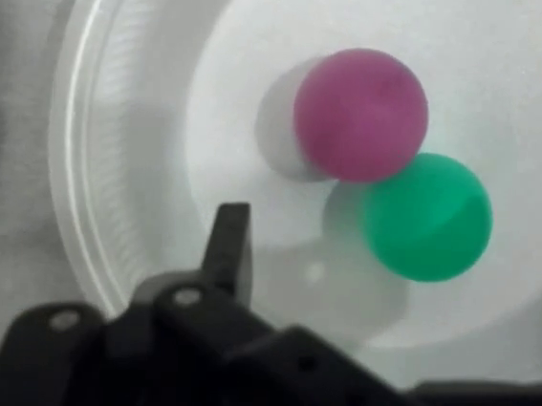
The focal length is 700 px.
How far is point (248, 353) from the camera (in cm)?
9.4
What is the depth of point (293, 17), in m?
0.22
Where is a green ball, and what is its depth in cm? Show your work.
Position in the image: (427, 214)
Edges: (377, 255), (482, 186)
Size in pixels = sqrt((482 - 377)^2 + (255 - 186)^2) = 126 px
True size: about 3.9 cm
Depth = focal length * true size / size in pixels = 700 * 3.9 / 126 = 21.7 cm
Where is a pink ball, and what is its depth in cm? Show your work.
Position in the image: (359, 102)
Edges: (293, 115), (427, 115)
Size in pixels = 427 - 293 = 134 px
True size: about 3.8 cm
Depth = focal length * true size / size in pixels = 700 * 3.8 / 134 = 19.9 cm
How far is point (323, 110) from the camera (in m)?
0.20
